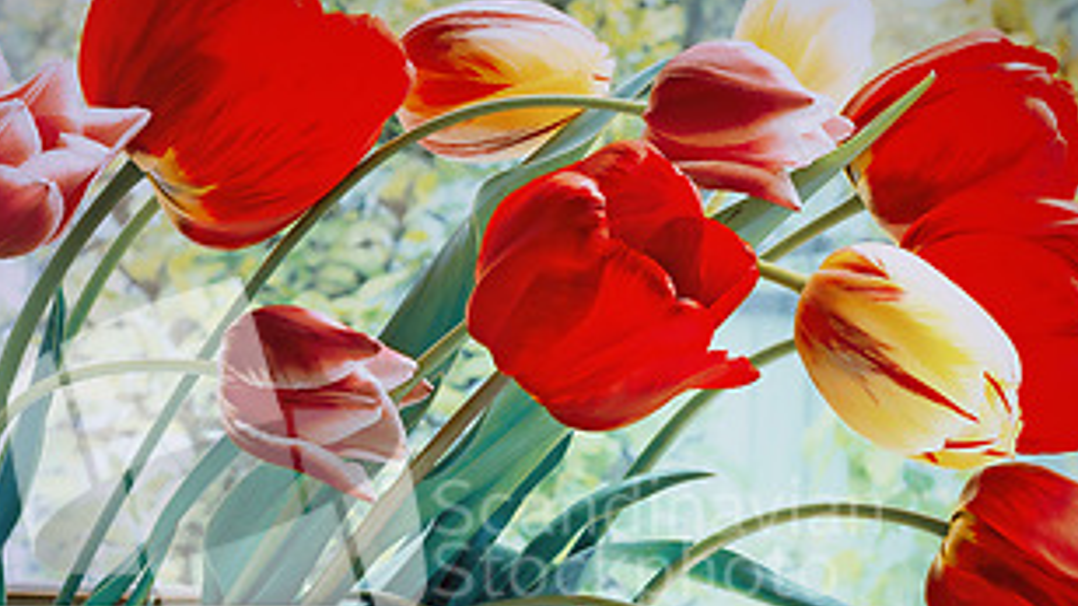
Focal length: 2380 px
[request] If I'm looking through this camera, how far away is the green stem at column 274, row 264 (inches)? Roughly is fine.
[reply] ~25 in
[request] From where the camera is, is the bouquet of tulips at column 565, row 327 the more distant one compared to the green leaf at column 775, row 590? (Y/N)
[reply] N
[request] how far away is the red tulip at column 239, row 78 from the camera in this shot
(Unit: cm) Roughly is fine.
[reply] ~58 cm
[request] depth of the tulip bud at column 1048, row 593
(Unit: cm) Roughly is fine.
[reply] ~56 cm
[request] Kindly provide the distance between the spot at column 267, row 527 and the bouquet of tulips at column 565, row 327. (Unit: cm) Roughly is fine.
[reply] ~16 cm
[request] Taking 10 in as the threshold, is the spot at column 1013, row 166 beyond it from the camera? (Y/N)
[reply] Y
